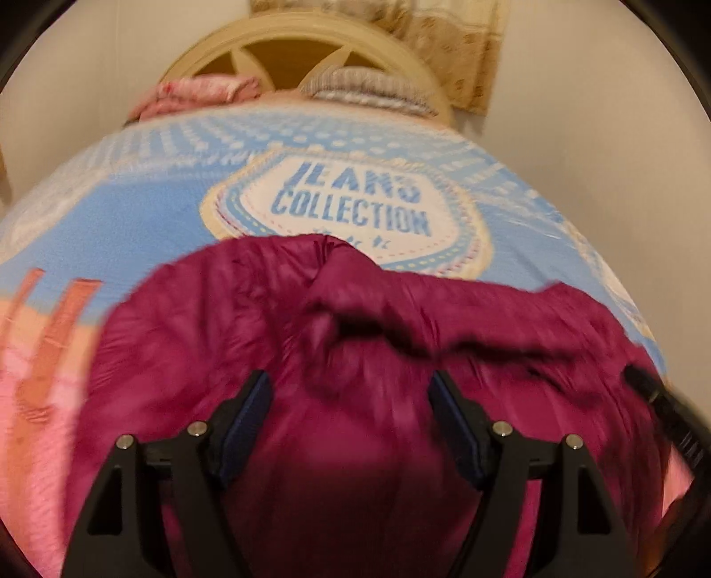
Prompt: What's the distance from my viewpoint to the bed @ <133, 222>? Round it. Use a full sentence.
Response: Relative to the camera, the bed @ <133, 222> sits at a depth of 22 cm.

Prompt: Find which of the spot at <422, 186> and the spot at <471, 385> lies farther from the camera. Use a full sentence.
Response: Given the spot at <422, 186> and the spot at <471, 385>, the farther one from the lens is the spot at <422, 186>.

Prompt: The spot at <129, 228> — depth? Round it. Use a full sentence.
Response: In this image, the depth of the spot at <129, 228> is roughly 22 cm.

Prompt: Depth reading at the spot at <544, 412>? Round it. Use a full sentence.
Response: The spot at <544, 412> sits 12 cm from the camera.

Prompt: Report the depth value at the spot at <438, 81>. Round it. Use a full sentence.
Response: The picture puts the spot at <438, 81> at a depth of 111 cm.

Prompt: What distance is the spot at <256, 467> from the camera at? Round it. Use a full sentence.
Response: In this image, the depth of the spot at <256, 467> is roughly 8 cm.

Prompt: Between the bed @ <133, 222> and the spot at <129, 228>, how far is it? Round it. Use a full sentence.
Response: The distance from the spot at <129, 228> to the bed @ <133, 222> is 1 cm.

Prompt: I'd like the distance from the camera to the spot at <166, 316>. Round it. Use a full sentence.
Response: By my estimate, the spot at <166, 316> is 12 cm from the camera.

